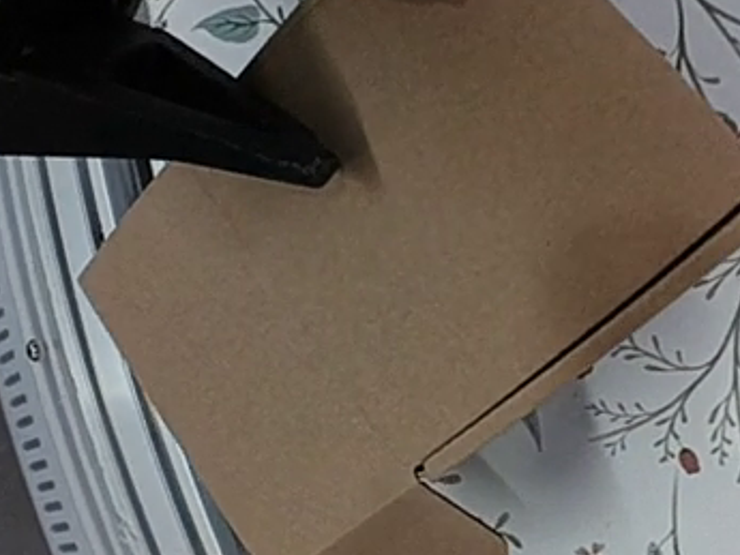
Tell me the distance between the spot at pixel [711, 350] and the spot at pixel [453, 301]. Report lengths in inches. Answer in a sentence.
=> The distance separating the spot at pixel [711, 350] and the spot at pixel [453, 301] is roughly 3.3 in.
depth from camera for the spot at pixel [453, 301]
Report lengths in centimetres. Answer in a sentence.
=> From the viewpoint of this photo, the spot at pixel [453, 301] is 15.9 cm away.
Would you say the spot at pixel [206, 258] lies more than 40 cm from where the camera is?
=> No
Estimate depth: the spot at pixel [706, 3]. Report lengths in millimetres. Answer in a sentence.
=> Seen from the camera, the spot at pixel [706, 3] lies at a depth of 181 mm.
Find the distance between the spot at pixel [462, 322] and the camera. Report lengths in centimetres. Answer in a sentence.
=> The distance from the camera to the spot at pixel [462, 322] is 15.9 cm.
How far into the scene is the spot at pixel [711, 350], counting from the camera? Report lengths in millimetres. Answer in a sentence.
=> Measured from the camera, the spot at pixel [711, 350] is 189 mm away.
